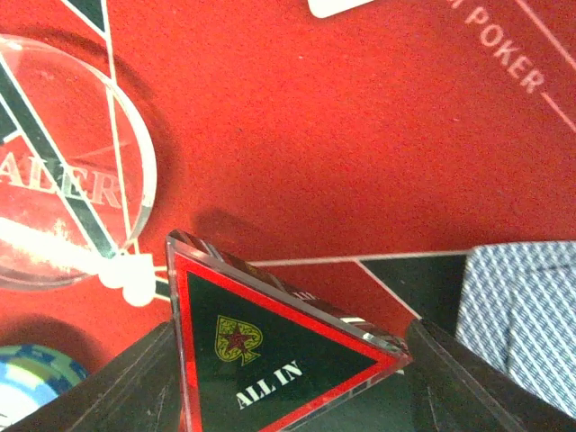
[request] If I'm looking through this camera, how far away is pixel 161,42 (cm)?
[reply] 8.7 cm
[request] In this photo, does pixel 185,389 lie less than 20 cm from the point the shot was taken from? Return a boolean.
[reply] true
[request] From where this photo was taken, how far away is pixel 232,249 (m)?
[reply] 0.097 m
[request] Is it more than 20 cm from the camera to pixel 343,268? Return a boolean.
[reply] false
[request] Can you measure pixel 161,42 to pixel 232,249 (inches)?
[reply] 2.2 in
